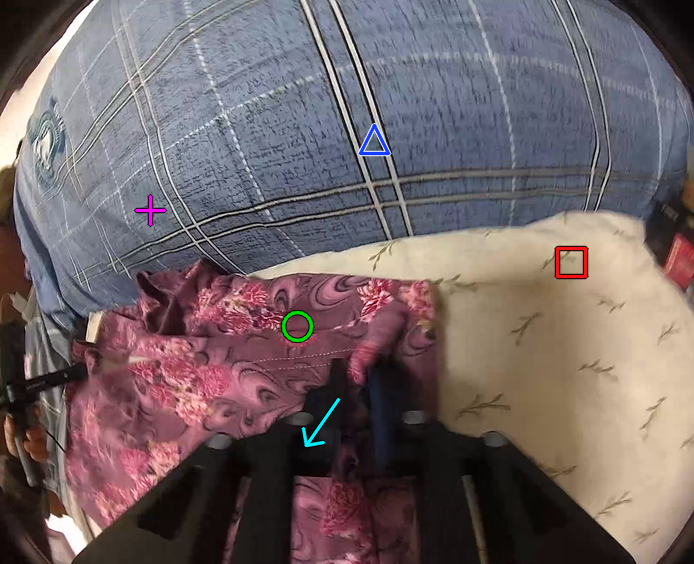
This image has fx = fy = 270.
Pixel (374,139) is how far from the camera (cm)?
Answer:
13.1 cm
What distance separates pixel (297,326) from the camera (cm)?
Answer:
16.2 cm
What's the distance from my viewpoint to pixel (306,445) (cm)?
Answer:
7.3 cm
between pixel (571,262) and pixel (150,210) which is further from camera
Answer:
pixel (150,210)
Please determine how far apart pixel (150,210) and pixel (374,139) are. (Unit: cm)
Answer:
20.1 cm
